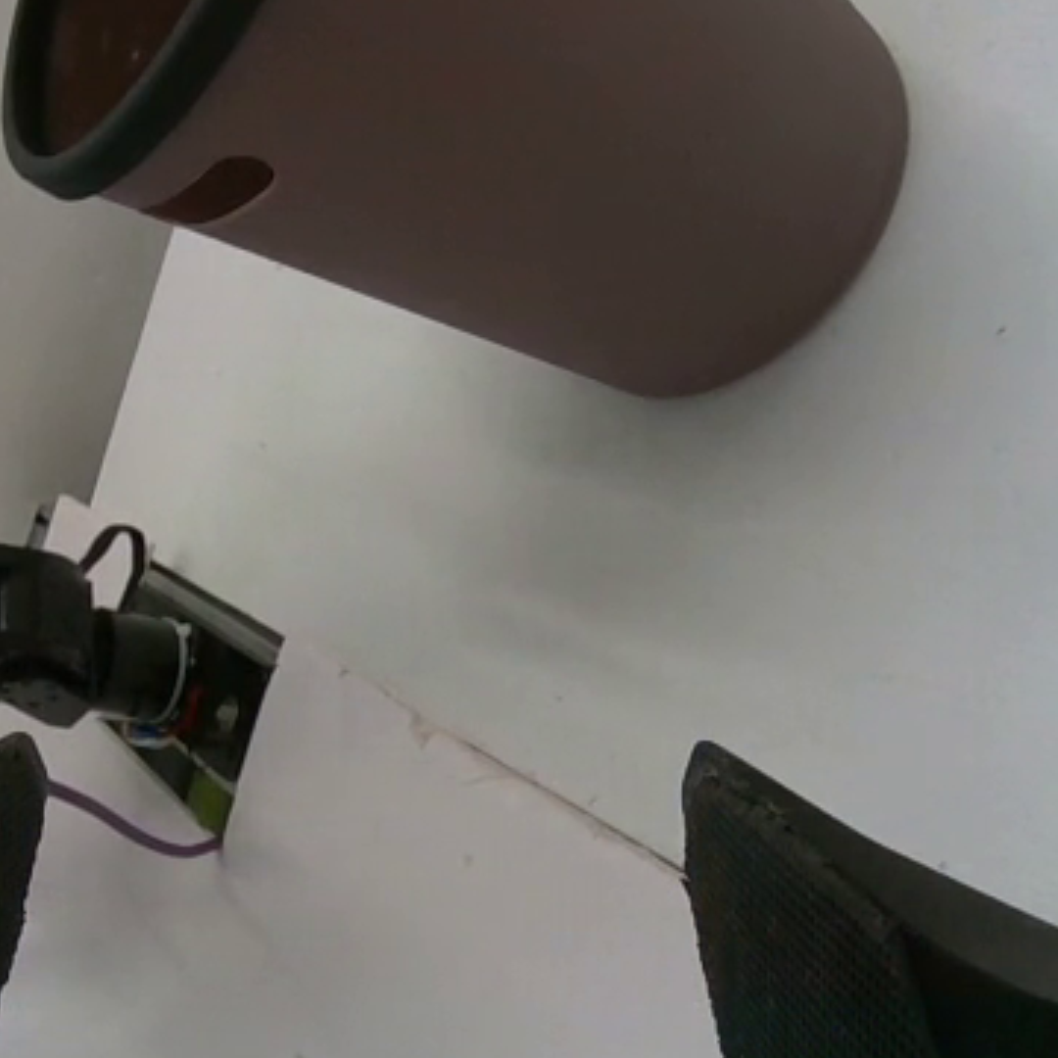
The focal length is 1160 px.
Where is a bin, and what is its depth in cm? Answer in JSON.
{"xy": [583, 160], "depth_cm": 32.1}
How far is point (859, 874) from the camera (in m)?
0.098
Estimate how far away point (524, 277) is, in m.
0.355
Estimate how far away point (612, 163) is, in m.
0.325
